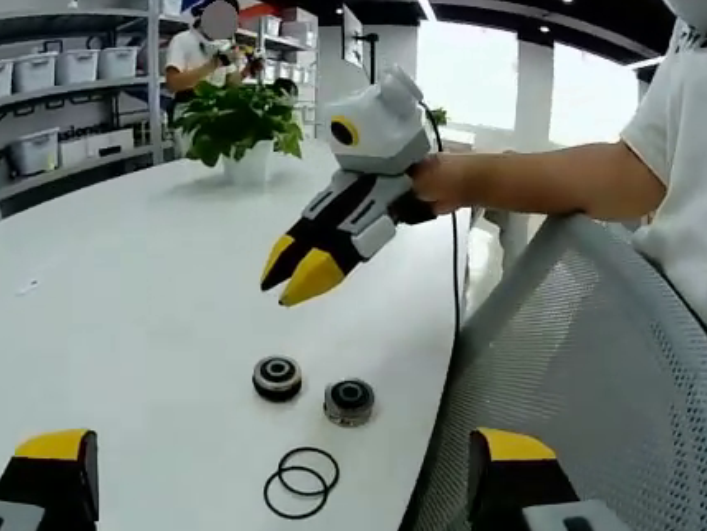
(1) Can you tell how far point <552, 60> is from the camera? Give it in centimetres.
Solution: 430.6 centimetres
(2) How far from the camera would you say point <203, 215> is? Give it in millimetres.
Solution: 702 millimetres
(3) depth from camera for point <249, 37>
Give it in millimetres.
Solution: 3108 millimetres
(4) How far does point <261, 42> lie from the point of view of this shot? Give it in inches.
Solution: 126.5 inches
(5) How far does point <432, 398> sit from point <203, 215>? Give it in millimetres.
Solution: 612 millimetres
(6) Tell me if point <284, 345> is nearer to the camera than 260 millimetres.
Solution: Nope
